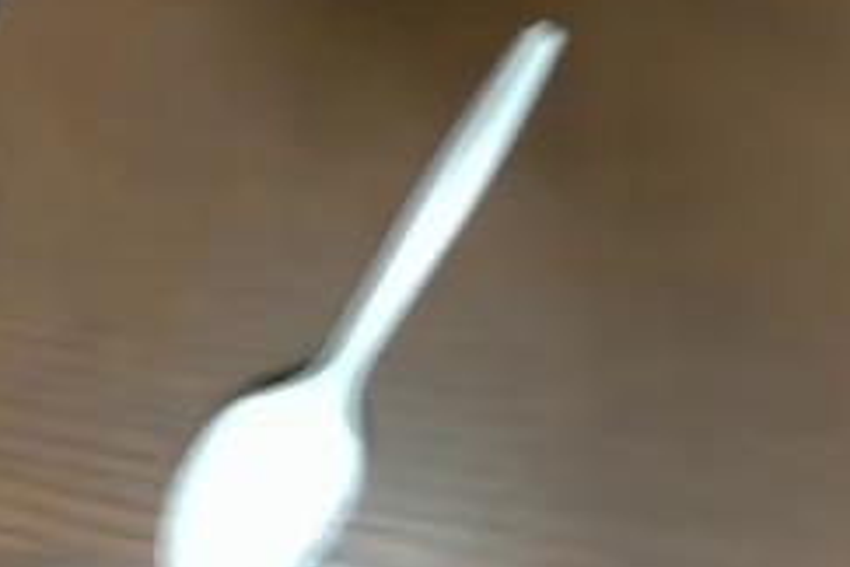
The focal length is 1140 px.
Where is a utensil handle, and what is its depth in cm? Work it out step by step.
Position in the image: (487, 127)
Opposite edges: (338, 369), (553, 24)
Apparent size = sqrt((553 - 338)^2 + (369 - 24)^2) = 407 px
Real size: about 10.2 cm
Depth = focal length * real size / apparent size = 1140 * 10.2 / 407 = 28.6 cm
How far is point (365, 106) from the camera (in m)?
0.291
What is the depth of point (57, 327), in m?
0.302
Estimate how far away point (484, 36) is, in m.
0.287
